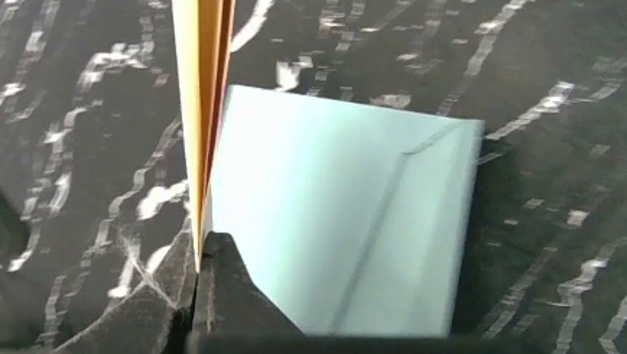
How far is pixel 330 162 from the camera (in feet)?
0.790

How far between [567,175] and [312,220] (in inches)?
3.57

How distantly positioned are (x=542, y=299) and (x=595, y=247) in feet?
0.067

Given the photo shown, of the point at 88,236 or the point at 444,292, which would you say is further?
the point at 88,236

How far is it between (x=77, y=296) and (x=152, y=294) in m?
0.252

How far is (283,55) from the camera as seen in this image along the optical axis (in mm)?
266

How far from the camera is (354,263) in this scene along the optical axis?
0.226 m

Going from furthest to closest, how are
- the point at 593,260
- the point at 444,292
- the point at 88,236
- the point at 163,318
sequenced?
the point at 88,236
the point at 444,292
the point at 593,260
the point at 163,318

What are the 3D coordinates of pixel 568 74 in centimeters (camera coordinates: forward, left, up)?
(19.5, -7.4, 3.0)

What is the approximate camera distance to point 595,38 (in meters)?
0.192

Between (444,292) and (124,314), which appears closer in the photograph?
(124,314)

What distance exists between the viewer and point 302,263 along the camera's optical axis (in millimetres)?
239

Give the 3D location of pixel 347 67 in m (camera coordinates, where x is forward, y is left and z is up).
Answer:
(0.245, -0.012, 0.042)

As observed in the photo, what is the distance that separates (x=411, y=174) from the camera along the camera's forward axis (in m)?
0.219

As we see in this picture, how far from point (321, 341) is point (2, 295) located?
0.401m

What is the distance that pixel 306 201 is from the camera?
243 mm

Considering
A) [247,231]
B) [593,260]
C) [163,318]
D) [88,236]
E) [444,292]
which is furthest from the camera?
[88,236]

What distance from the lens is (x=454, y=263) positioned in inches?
8.04

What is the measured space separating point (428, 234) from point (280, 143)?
76 mm

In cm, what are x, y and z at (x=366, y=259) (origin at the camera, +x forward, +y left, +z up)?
(22.3, -1.8, -2.9)

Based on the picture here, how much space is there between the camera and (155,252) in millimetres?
294

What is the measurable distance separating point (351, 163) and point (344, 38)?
0.168 ft

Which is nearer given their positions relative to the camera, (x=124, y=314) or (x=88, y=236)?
(x=124, y=314)
